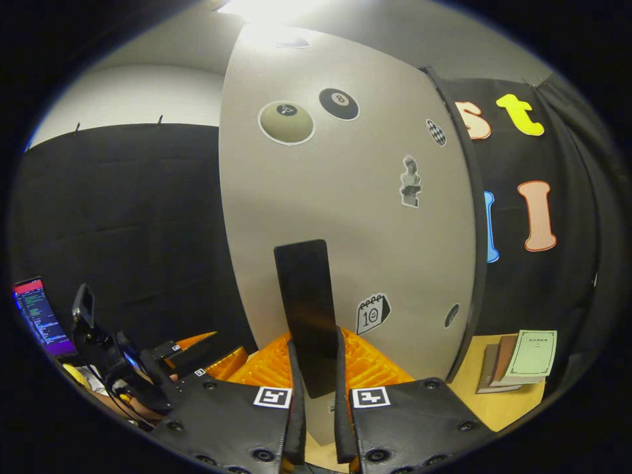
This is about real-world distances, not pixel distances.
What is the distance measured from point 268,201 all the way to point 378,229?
0.085 meters

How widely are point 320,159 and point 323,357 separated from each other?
13.4cm

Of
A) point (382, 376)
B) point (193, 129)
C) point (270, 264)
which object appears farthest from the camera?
point (193, 129)

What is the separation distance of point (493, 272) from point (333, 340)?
82.8 centimetres

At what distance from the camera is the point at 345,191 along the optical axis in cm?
13.6

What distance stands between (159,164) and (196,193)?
131mm

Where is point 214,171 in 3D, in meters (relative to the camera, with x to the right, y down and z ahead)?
(-0.244, -0.180, 0.445)

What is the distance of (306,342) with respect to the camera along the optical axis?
0.098 m

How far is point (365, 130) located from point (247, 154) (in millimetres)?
99

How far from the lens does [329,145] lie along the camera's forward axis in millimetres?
129

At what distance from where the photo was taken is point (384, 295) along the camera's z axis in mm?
157

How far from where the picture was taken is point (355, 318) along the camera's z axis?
0.142 m

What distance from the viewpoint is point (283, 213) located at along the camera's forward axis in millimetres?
114

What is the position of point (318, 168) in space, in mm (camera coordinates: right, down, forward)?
(2, -48, 124)

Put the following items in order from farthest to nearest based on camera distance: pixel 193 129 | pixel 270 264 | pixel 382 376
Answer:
pixel 193 129 > pixel 270 264 > pixel 382 376

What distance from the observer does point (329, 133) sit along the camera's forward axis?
12.9 cm

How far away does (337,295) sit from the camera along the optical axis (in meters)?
0.133

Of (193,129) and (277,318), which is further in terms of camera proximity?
(193,129)

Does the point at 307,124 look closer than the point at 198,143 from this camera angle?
Yes

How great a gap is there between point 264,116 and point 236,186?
0.055 metres

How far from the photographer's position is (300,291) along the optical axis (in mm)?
97

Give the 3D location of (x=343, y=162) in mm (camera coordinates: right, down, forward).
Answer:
(19, -58, 135)

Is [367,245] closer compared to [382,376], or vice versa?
[382,376]
